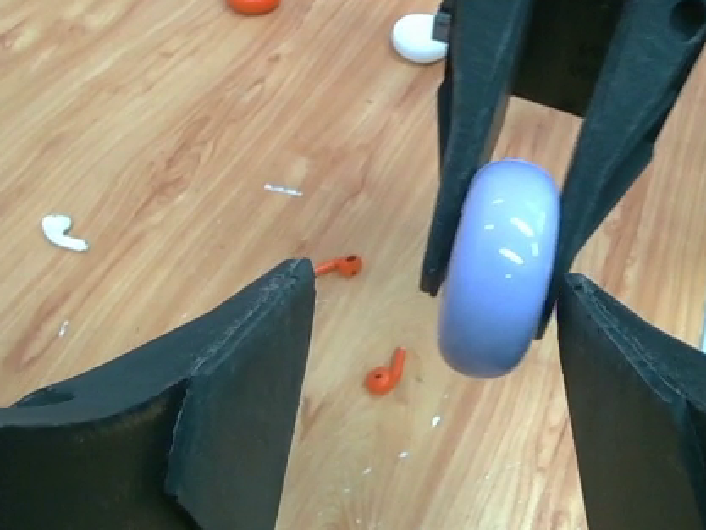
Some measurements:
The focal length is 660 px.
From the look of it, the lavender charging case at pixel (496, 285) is 13.6 centimetres from the camera.
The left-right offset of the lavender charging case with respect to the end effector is 1.4 centimetres to the right.
